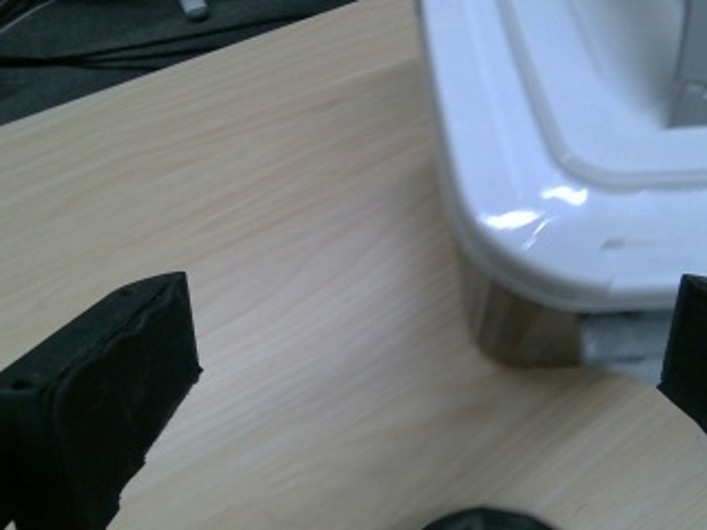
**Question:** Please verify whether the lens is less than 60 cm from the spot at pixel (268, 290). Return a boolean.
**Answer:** true

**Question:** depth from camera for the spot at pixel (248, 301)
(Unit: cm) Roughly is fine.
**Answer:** 28

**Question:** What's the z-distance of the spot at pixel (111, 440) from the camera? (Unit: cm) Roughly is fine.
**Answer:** 7

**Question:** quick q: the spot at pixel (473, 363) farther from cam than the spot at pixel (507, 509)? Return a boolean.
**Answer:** true

